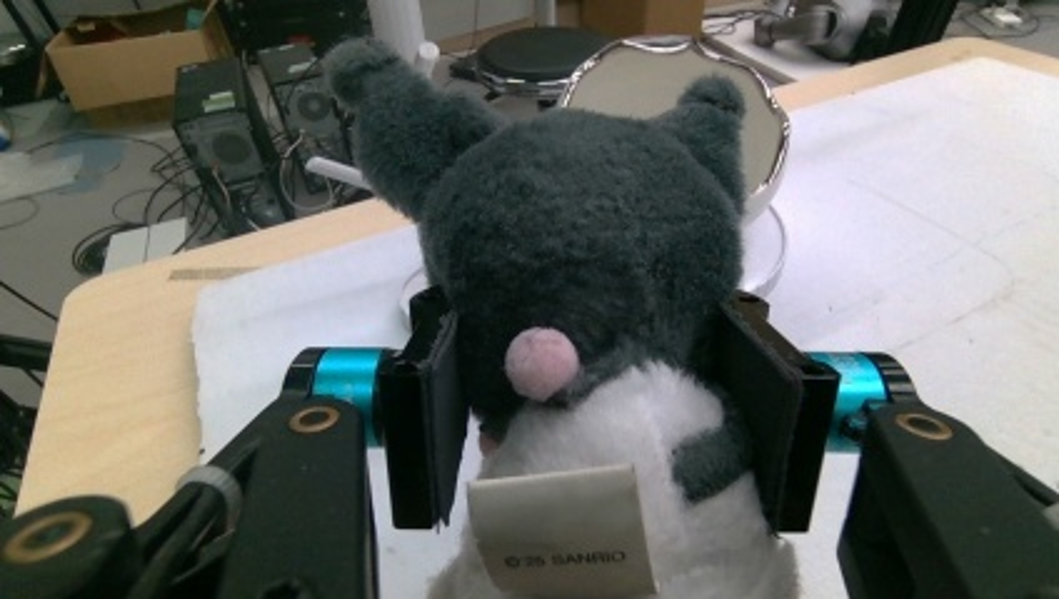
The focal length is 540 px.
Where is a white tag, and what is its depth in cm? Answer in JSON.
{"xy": [558, 522], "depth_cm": 6.4}
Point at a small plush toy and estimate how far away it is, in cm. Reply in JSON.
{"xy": [570, 205], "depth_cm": 7.9}
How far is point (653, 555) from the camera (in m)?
0.07
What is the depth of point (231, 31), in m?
2.36
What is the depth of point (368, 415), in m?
0.08
